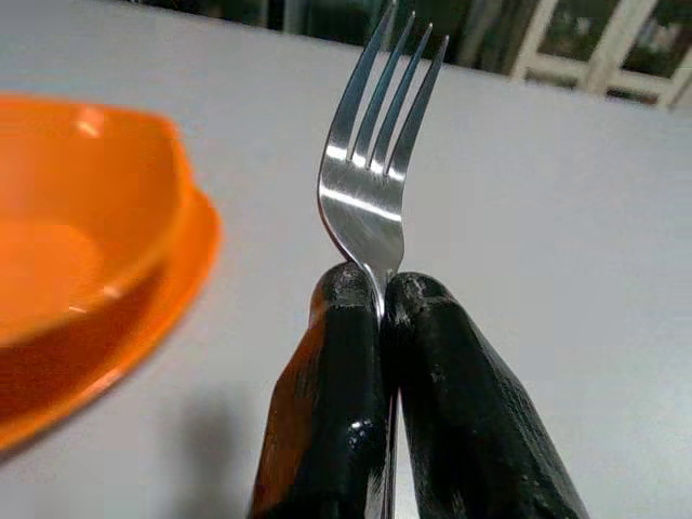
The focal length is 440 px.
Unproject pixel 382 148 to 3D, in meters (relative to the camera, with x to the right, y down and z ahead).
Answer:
(0.010, -0.031, 0.127)

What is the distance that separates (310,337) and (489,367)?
28mm

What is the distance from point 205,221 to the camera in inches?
8.83

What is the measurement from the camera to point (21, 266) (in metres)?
0.20

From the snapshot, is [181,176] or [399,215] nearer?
[399,215]

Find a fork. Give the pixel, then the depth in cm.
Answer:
[378,162], 12.5 cm

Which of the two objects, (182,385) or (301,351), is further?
(182,385)

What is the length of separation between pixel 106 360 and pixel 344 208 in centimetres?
11.6

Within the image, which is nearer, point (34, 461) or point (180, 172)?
point (34, 461)

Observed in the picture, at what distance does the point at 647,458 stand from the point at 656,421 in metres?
0.02

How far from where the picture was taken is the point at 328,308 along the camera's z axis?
0.255 feet

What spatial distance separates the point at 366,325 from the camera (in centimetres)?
7.3

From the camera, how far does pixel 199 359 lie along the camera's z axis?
0.588 feet

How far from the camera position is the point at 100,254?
0.21 meters

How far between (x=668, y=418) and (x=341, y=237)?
18.1cm

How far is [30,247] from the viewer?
0.21 meters

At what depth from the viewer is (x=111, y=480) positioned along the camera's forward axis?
0.464 ft

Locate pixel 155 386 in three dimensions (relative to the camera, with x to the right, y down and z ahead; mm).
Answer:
(-73, 49, 167)
